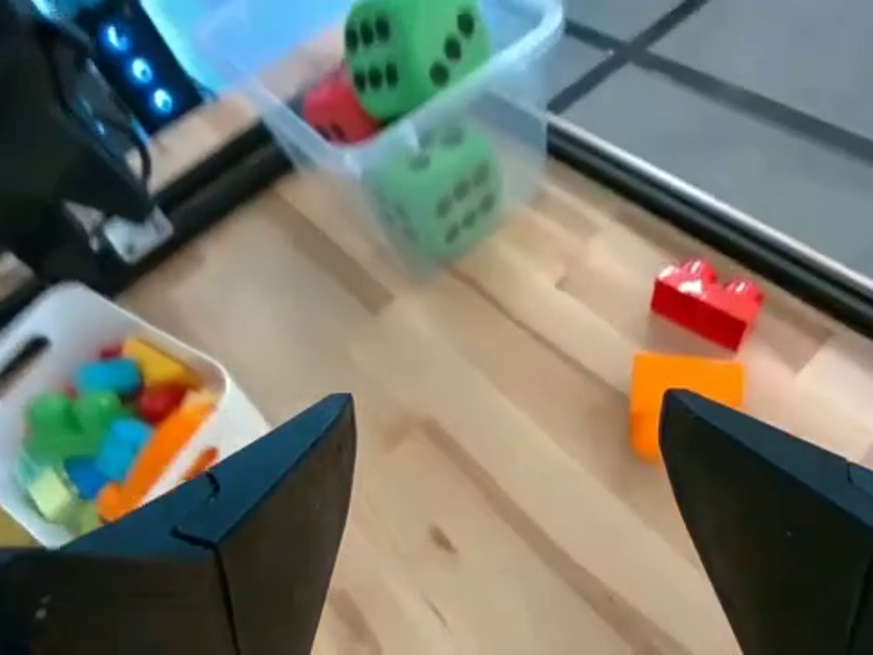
| width across the red block seen at (x=712, y=308) (millimetres) | 38 |
| the orange block seen at (x=146, y=475) distance from lens (millimetres) | 340 |
| distance between the orange block seen at (x=146, y=475) and the red block seen at (x=712, y=308) (millimetres) | 355 |
| the red block seen at (x=712, y=308) max extent (millimetres) | 64 |
